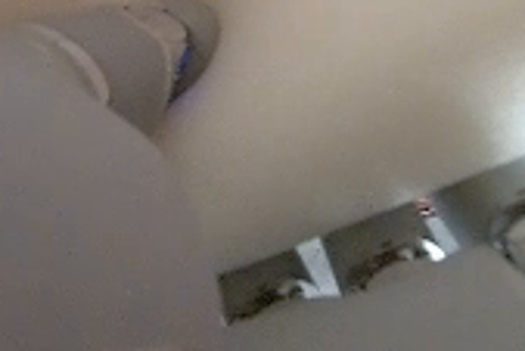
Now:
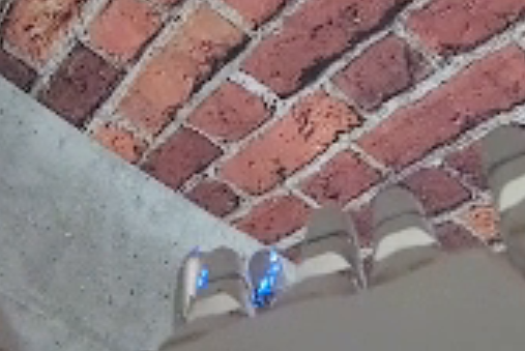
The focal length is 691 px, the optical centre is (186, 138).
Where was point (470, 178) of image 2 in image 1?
hidden
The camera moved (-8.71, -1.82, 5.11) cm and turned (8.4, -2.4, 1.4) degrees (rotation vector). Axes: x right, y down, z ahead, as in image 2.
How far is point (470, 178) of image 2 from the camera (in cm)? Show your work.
Match in image 1: hidden, so can't triangulate
Depth by eye ≈ 67.8 cm
